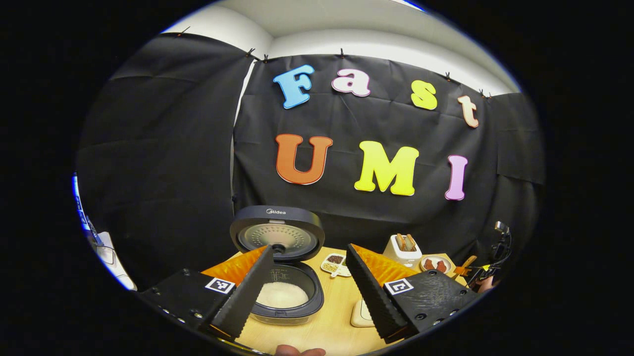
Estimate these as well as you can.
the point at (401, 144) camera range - 78.5 centimetres
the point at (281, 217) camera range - 29.1 centimetres
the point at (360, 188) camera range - 84.6 centimetres
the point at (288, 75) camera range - 82.2 centimetres
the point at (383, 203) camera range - 82.2 centimetres
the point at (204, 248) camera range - 70.7 centimetres
